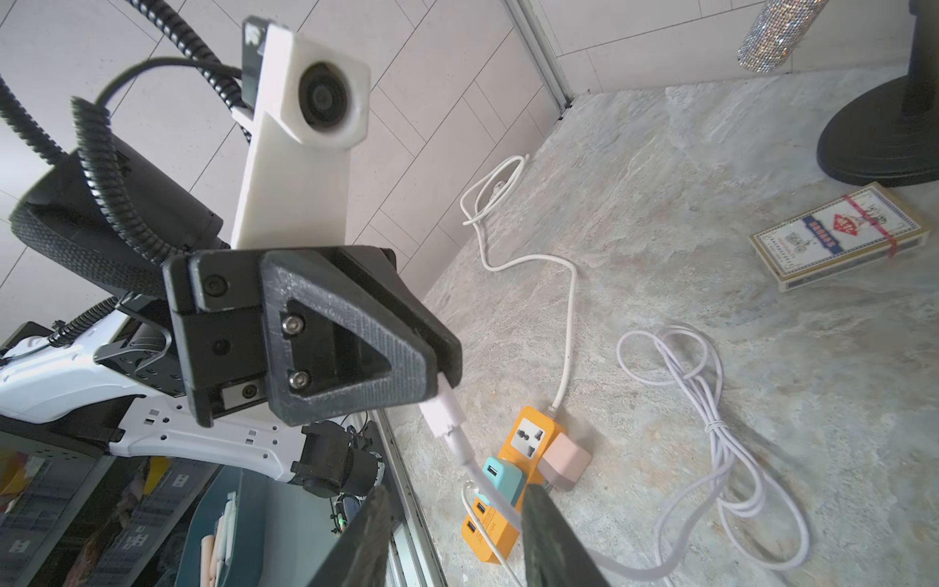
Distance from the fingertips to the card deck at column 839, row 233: 401 millimeters.
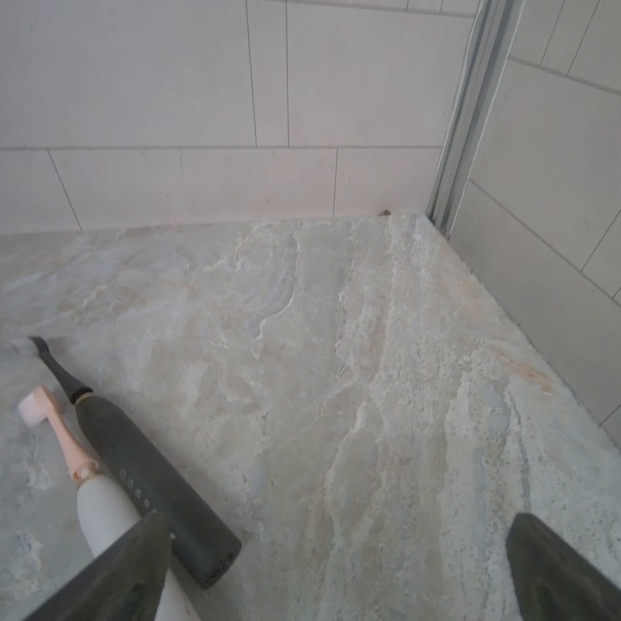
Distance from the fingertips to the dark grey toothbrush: 145 millimeters.
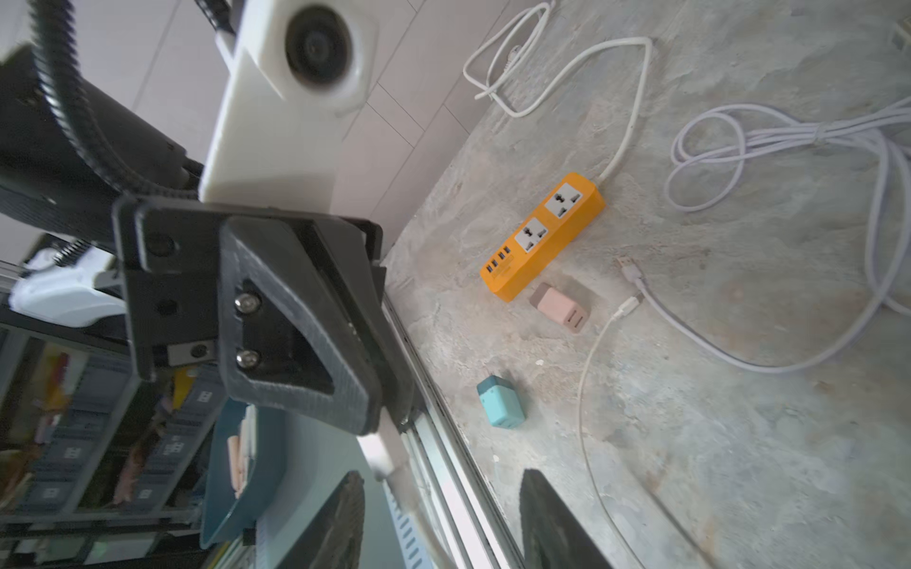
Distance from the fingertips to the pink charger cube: 258 millimeters.
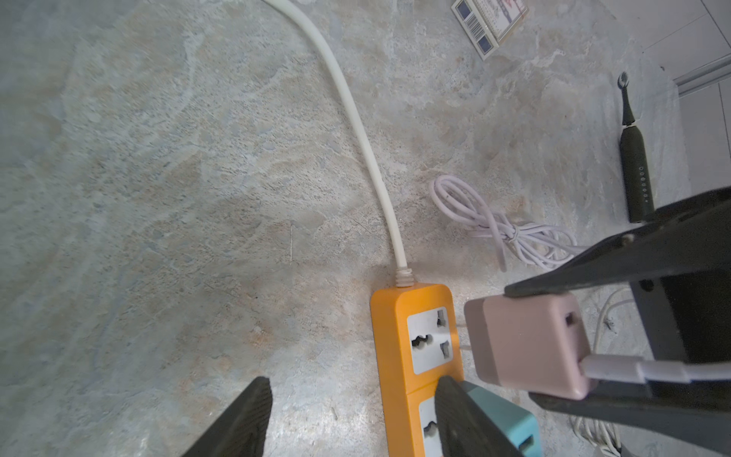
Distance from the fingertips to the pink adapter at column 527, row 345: 97 millimeters.
